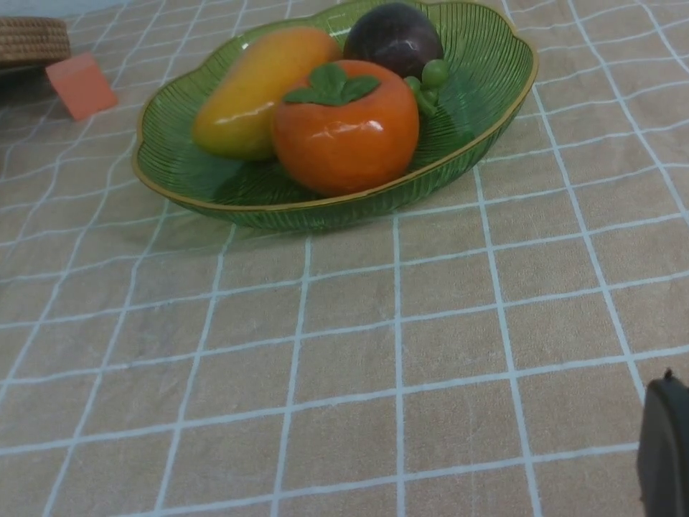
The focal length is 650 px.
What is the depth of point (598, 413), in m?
0.254
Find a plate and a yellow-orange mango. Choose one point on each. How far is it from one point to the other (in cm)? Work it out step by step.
Plate: at (241, 192), depth ≈ 40.8 cm
Yellow-orange mango: at (232, 128), depth ≈ 38.9 cm
Difference in the image plane ≈ 3.6 cm
Depth difference = 40.8 - 38.9 = 1.9 cm
Straight-line distance = √(difference in the image plane² + depth difference²) = √(3.6² + 1.9²) = 4.1 cm
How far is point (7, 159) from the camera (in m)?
0.503
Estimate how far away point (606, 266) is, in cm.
31.0
